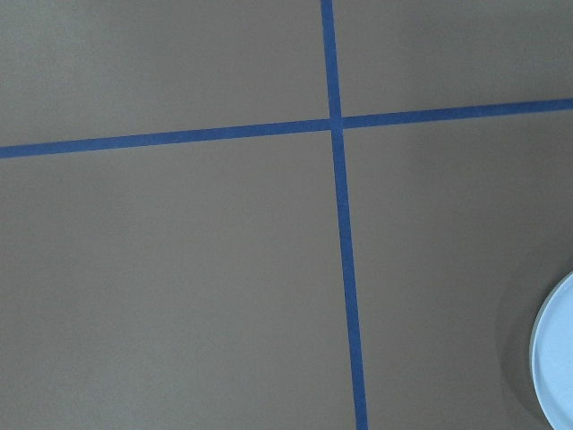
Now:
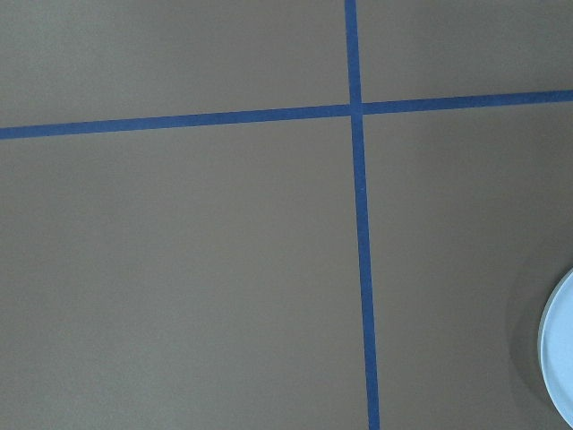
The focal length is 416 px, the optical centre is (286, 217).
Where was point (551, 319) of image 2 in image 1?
[541, 331]
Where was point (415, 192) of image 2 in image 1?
[399, 205]
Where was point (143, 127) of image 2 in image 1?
[121, 146]
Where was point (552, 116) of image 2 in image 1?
[534, 125]
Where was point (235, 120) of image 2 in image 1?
[215, 137]
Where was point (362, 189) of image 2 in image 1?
[344, 203]
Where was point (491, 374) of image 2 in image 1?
[482, 389]
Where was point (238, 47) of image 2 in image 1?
[216, 63]
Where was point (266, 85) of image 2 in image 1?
[245, 101]
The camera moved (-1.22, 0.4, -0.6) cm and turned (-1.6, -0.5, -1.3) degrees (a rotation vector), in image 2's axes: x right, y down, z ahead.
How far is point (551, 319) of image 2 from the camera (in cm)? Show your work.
Same point in image 1: (541, 331)
Lens distortion: small
With the camera's turn undone = (541, 331) rotated by (1.6, 0.5, 1.3) degrees = (542, 325)
Shift in x = 542 - 551 = -9 px, too small to triangulate
Depth ≈ 34.9 cm
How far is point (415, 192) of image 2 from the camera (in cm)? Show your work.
Same point in image 1: (399, 205)
Lens distortion: small
With the camera's turn undone = (399, 205) rotated by (1.6, 0.5, 1.3) degrees = (403, 196)
Shift in x = 403 - 415 = -12 px
Pixels from centre = 403 - 286 = 117 px
Depth = (focal length * move right - pixels from centre * move ahead) / shift = (416 * (-1.22) - 117 * (-0.6)) / (-12) = (-507.52 - (-70.2)) / (-12) = -437.32 / (-12) = 36.4 cm
